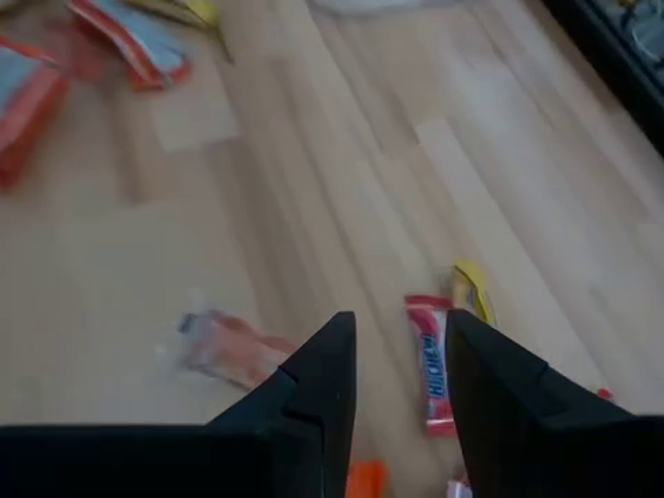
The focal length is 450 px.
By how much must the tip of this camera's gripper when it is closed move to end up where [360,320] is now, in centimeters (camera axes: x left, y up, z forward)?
(0.1, -1.4, 9.9)

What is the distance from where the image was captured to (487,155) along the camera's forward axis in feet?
0.858

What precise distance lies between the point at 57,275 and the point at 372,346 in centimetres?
14.1

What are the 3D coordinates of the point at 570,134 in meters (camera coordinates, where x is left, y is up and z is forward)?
(-0.152, 0.072, 0.279)

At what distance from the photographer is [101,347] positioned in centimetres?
18.6

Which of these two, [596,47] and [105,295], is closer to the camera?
[105,295]

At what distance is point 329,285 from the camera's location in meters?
0.212

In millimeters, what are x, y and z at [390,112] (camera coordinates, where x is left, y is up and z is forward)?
(-35, 80, 264)

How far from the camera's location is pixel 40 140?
223 mm

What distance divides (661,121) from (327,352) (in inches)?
12.08

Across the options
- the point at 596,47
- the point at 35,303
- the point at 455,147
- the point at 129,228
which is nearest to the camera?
the point at 35,303

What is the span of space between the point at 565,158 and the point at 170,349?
0.805ft

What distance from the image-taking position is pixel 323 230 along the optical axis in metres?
0.225

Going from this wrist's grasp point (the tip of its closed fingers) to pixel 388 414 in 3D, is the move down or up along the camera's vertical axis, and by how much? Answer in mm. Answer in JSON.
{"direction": "down", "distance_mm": 52}

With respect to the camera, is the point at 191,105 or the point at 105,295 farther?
the point at 191,105

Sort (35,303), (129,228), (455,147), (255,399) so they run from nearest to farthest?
(255,399) < (35,303) < (129,228) < (455,147)

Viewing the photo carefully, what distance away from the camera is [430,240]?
23.1cm

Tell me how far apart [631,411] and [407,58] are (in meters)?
0.234

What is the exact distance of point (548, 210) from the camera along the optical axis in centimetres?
25.1

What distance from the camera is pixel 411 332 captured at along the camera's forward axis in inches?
8.21

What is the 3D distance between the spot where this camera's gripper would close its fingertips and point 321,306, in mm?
101

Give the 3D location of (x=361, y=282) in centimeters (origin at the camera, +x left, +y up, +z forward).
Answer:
(-1.4, -1.6, 21.6)

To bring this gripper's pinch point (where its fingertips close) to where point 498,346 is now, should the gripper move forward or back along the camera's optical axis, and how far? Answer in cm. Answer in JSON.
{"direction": "back", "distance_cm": 2.8}

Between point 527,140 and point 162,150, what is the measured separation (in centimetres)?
21.1

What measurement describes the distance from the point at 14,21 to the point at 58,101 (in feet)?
0.196

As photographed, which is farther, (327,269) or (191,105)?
(191,105)

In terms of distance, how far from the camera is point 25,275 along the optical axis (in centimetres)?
19.4
